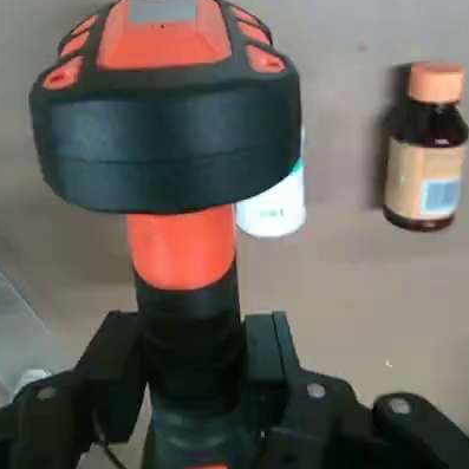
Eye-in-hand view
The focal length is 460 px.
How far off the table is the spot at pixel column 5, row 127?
Its height is 0.0cm.
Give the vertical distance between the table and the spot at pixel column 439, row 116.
It's 3.2cm up.
